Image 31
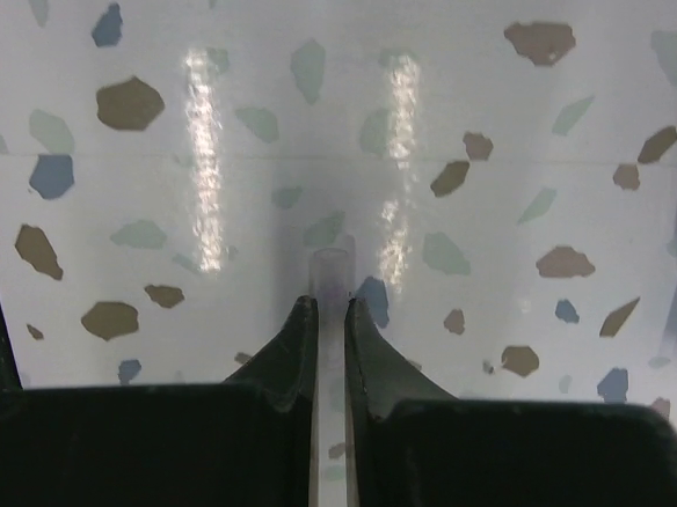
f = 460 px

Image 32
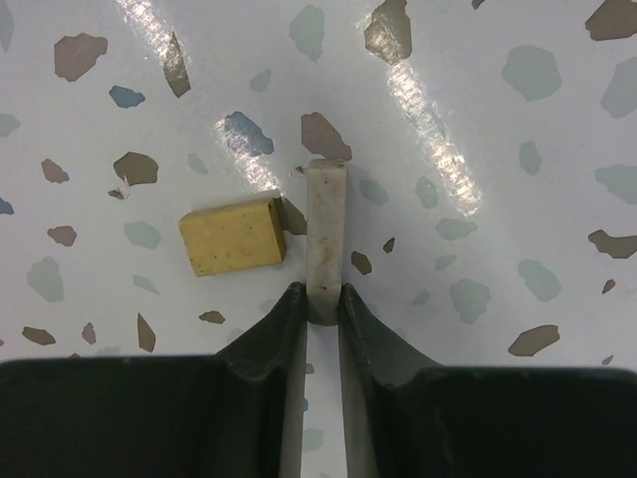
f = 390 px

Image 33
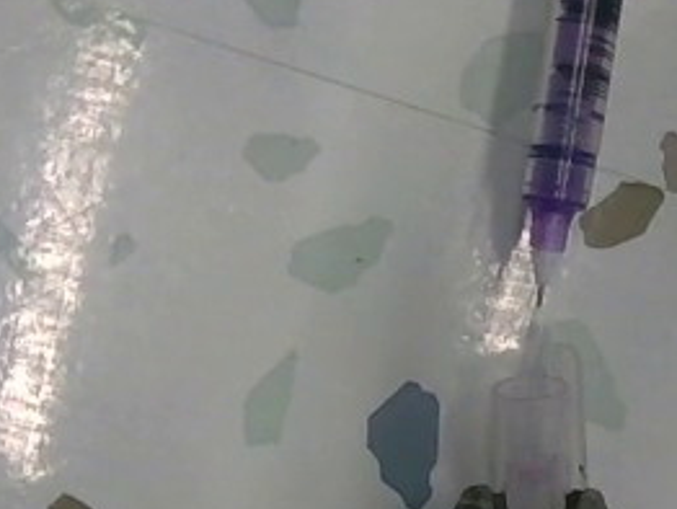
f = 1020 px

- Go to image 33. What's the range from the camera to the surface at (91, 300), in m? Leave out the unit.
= 0.154
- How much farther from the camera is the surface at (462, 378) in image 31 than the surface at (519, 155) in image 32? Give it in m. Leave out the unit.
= 0.038
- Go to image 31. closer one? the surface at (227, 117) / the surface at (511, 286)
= surface at (227, 117)
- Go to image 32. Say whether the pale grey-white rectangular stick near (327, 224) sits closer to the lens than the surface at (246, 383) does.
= no
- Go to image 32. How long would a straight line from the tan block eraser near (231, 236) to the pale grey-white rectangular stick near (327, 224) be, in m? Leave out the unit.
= 0.034
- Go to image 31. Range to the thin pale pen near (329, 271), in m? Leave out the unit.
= 0.151
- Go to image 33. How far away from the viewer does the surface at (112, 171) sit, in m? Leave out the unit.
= 0.153
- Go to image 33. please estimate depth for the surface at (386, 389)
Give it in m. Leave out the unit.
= 0.155
